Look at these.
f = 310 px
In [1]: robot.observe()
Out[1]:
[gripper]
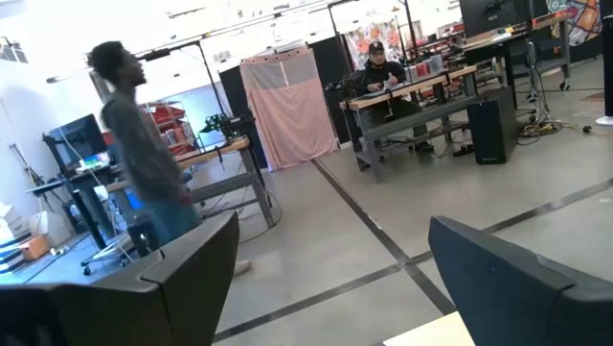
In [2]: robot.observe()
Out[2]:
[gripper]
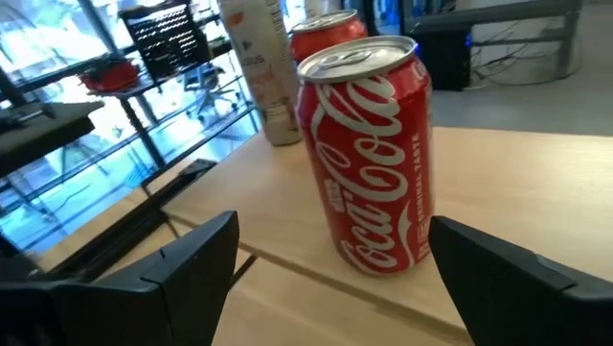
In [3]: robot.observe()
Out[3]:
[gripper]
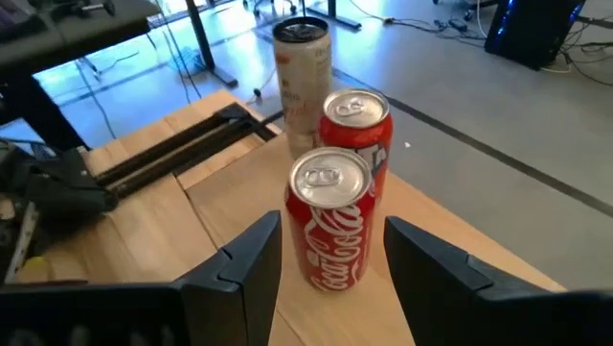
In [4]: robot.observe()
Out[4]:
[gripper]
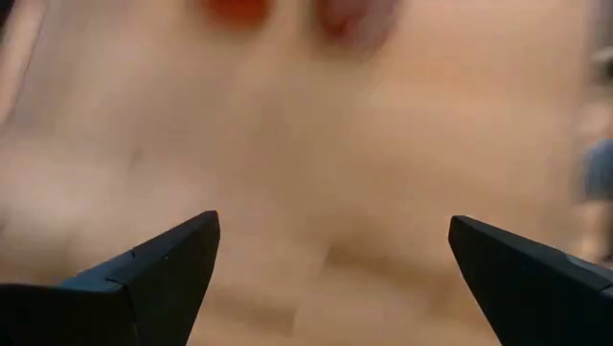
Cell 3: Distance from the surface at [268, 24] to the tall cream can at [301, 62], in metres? 2.93 m
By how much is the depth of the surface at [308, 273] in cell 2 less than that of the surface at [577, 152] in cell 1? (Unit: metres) 2.34 m
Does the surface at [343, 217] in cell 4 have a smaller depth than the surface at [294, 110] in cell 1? Yes
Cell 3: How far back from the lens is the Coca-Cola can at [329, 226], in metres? 0.20 m
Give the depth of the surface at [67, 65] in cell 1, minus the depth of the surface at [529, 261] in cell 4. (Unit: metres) 4.03 m
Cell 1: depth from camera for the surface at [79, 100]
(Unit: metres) 4.25 m
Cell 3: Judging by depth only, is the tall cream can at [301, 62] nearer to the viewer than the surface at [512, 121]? Yes
